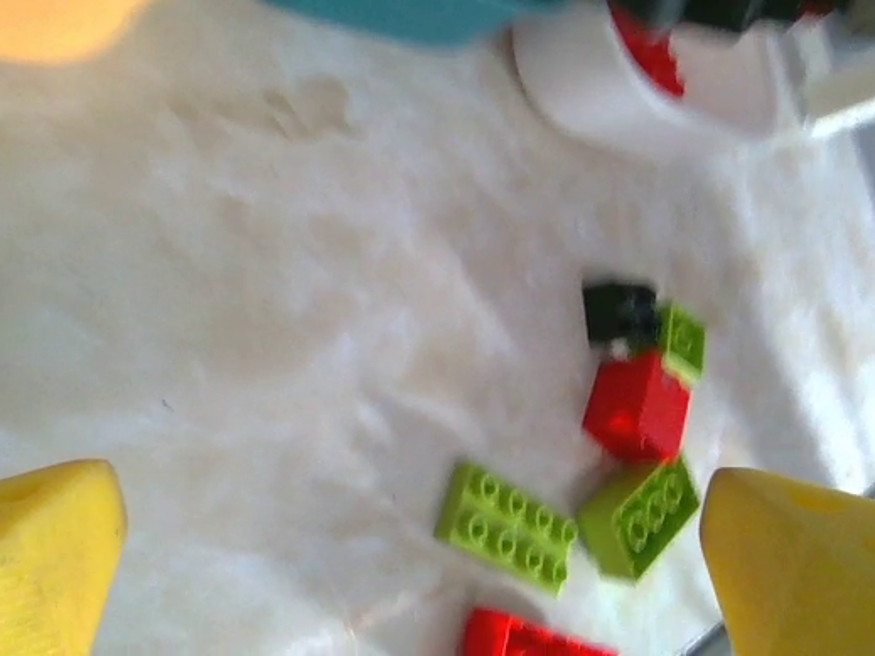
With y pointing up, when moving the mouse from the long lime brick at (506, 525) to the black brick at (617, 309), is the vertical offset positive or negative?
positive
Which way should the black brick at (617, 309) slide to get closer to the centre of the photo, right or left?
left
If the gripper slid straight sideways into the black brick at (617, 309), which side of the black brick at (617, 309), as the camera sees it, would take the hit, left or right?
left
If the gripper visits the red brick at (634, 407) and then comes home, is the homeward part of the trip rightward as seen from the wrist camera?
no
